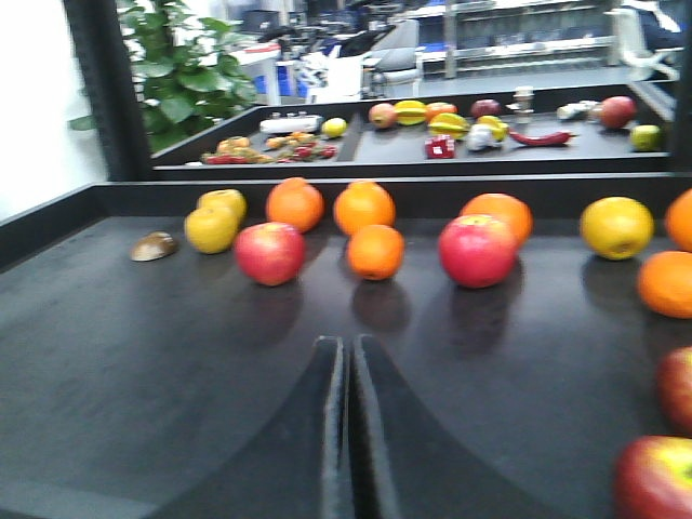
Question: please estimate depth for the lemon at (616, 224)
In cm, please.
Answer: Estimated at 69 centimetres.

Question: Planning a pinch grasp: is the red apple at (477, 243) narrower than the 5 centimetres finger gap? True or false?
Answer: False

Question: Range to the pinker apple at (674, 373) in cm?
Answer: I'd estimate 41 centimetres.

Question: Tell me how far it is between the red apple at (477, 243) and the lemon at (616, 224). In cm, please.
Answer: The distance is about 19 centimetres.

